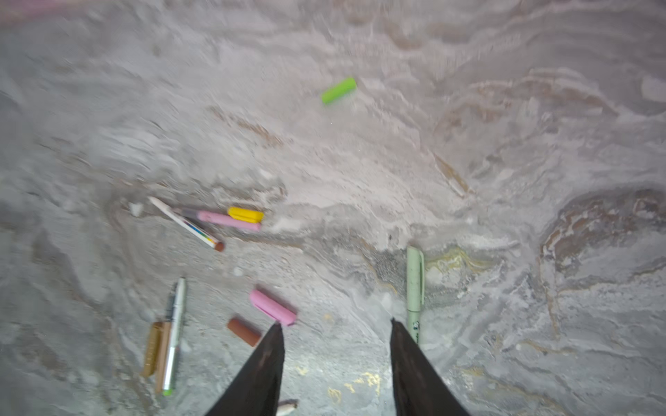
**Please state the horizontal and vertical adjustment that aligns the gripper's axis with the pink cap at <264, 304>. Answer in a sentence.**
The in-plane displacement from the gripper axis to the pink cap at <264, 304> amounts to 3.0 inches to the left and 4.9 inches down.

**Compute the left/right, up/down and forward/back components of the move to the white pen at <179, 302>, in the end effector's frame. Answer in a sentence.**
The hand-frame displacement from the fingertips to the white pen at <179, 302> is 7.5 inches to the left, 5.7 inches down and 5.8 inches forward.

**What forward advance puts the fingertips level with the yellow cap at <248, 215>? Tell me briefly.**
About 7.0 inches, forward only.

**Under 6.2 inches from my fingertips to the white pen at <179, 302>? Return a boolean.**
false

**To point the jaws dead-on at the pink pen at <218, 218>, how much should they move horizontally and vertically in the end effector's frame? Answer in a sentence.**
To line the gripper up with the pink pen at <218, 218> in its own frame, it should move 5.5 inches to the left and 2.2 inches down.

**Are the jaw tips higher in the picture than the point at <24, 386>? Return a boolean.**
True.

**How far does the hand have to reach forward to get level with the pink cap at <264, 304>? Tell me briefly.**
The pink cap at <264, 304>: 4.9 inches.

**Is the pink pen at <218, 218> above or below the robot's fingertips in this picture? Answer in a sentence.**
In the picture, the pink pen at <218, 218> is above the robot's fingertips.

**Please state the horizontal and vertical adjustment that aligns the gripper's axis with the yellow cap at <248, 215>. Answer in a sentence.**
The in-plane displacement from the gripper axis to the yellow cap at <248, 215> amounts to 3.9 inches to the left and 1.9 inches down.

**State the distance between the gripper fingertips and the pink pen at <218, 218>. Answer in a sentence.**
I estimate 9.4 inches.

